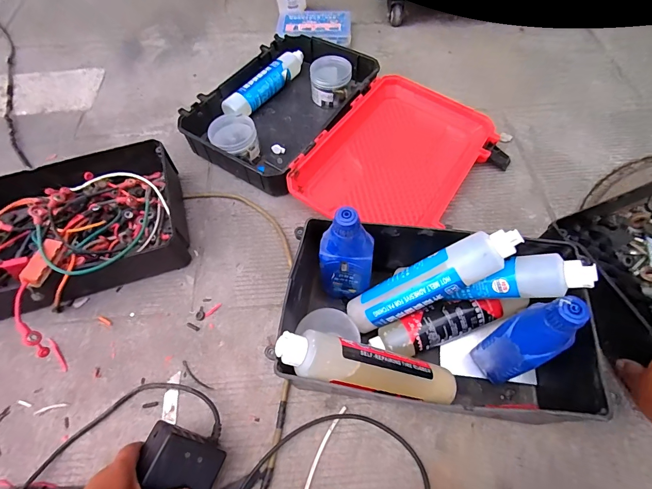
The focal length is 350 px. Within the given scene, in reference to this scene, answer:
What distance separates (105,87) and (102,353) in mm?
625

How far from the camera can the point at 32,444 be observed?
448 mm

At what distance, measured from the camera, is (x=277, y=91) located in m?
0.757

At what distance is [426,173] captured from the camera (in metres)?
0.651

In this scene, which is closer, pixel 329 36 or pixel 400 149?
pixel 400 149

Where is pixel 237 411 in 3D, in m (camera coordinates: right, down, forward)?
(-0.117, 0.220, 0.464)

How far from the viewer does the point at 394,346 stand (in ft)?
1.477

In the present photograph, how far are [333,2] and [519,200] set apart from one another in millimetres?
744

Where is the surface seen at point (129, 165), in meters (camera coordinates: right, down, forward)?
(-0.340, -0.137, 0.609)

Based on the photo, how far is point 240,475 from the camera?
0.428 metres

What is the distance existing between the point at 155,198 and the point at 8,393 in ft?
1.100

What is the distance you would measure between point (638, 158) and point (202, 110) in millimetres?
830

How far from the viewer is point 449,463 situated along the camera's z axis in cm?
42.8

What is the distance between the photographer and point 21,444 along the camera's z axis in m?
0.450

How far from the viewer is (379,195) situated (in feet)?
2.017

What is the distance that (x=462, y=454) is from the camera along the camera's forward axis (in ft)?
1.411

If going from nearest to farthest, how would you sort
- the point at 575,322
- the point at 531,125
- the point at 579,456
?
the point at 575,322, the point at 579,456, the point at 531,125

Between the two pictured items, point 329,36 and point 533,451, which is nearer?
point 533,451

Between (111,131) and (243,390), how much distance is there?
60.8 centimetres

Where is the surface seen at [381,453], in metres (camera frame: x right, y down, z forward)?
(0.069, 0.258, 0.435)

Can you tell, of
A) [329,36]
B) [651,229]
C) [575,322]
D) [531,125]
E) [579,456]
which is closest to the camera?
[575,322]

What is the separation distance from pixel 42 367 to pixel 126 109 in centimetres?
53.8
